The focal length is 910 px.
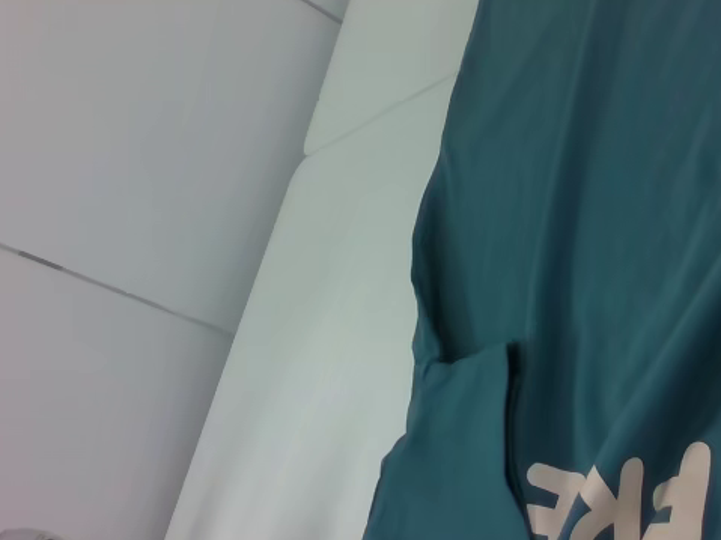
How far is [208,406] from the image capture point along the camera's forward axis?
103.7 cm

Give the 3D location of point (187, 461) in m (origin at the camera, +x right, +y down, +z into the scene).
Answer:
(-0.193, 0.213, 1.023)

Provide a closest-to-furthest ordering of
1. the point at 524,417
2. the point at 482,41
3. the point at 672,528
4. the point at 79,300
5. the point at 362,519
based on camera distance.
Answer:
the point at 672,528 → the point at 524,417 → the point at 362,519 → the point at 482,41 → the point at 79,300

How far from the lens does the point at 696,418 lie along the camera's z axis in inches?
14.61

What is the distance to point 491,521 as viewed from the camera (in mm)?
454

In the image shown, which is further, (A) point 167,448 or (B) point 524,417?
(A) point 167,448

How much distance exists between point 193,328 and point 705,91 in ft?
2.29

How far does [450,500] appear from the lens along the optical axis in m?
0.49

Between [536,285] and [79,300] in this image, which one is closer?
[536,285]

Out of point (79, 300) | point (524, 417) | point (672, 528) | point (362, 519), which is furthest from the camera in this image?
point (79, 300)

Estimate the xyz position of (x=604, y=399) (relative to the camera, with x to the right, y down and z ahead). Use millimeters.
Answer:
(117, 62, 435)

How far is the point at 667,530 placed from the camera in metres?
0.36

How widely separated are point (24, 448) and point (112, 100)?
383mm

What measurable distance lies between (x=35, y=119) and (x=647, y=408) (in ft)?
2.58

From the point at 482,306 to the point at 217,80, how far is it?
60.2cm

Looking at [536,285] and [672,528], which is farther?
[536,285]

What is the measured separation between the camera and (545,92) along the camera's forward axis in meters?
0.59

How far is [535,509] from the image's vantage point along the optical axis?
434 millimetres

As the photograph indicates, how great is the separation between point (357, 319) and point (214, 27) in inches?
19.23

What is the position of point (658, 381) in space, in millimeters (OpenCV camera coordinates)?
(122, 46, 374)

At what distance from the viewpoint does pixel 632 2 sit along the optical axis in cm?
54.6

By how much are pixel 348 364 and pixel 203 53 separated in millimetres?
500

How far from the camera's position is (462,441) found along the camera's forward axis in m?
0.50
